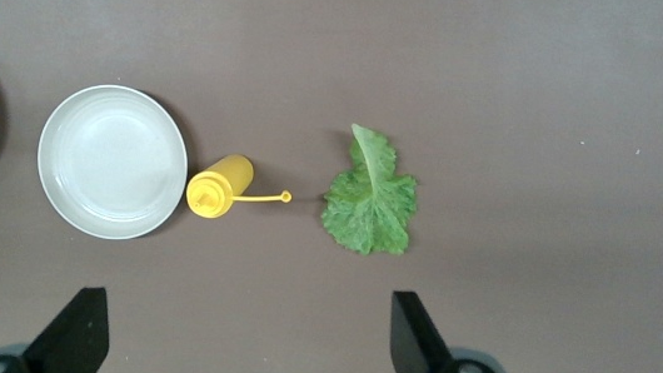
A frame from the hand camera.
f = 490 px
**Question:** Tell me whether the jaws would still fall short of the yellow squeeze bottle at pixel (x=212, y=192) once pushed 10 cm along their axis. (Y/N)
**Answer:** Y.

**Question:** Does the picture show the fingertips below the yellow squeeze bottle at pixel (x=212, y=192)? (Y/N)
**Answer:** Y.

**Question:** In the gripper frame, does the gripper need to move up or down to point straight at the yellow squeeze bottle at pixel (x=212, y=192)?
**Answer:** Down.

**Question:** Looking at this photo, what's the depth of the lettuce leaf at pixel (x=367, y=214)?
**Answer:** Approximately 59.7 cm.

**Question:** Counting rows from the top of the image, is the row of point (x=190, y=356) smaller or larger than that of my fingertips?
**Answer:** Larger.

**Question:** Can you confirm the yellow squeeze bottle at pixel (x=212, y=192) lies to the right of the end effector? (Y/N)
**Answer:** N.

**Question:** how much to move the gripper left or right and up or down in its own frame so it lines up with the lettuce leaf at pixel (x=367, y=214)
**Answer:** Right by 11.5 cm and down by 9.9 cm.

